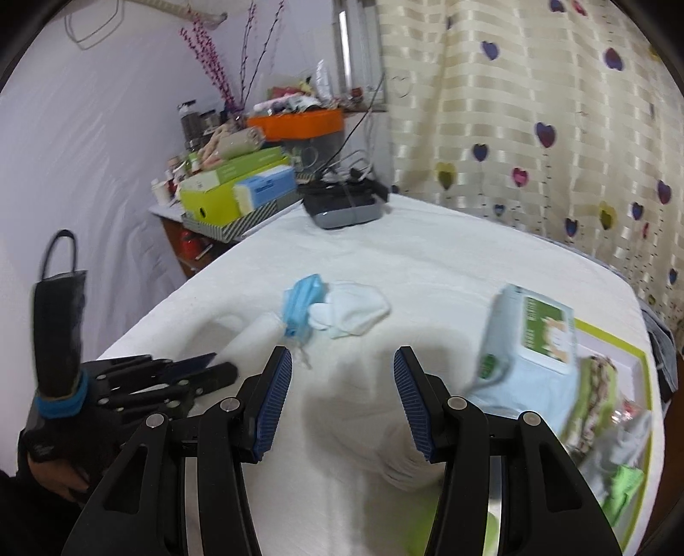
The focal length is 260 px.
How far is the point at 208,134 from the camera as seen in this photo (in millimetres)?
841

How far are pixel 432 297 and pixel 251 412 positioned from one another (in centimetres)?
28.2

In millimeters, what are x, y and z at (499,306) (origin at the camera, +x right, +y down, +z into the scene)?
(172, 22, 246)

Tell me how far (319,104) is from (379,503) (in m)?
0.851

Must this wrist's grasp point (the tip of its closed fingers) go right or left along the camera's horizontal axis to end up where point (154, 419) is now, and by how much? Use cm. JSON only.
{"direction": "left", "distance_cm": 6.3}

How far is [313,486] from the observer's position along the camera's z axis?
16.5 cm

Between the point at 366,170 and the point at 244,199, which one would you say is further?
the point at 366,170

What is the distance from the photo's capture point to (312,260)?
396 mm

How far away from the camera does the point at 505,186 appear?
522mm

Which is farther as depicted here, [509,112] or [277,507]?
[509,112]

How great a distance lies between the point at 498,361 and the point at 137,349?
42.7 cm

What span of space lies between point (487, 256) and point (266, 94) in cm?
76.7

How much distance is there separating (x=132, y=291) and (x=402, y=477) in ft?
3.998

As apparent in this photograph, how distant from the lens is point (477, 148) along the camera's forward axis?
0.494 meters

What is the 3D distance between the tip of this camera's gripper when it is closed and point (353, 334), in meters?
0.156

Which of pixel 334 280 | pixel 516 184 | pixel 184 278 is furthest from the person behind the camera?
pixel 184 278

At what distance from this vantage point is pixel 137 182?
758 millimetres

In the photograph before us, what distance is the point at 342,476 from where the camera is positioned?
0.560 ft

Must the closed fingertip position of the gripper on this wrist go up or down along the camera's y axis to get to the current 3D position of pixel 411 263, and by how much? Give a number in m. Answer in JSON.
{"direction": "up", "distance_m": 0.070}

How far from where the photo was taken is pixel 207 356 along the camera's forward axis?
193 millimetres

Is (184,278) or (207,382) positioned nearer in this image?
(207,382)

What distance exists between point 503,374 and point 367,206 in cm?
36.7

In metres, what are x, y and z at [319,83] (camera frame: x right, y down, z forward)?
(-0.063, -0.635, 0.642)

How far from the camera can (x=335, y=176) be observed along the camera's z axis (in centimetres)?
46.0

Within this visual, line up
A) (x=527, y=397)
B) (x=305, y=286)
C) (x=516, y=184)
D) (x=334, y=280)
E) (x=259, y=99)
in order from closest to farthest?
(x=527, y=397) < (x=305, y=286) < (x=334, y=280) < (x=516, y=184) < (x=259, y=99)

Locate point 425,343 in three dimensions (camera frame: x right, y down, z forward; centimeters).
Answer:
(9.0, 6.0, 26.5)

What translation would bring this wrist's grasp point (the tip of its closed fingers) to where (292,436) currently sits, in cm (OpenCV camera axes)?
(-4.3, 9.4, 7.2)
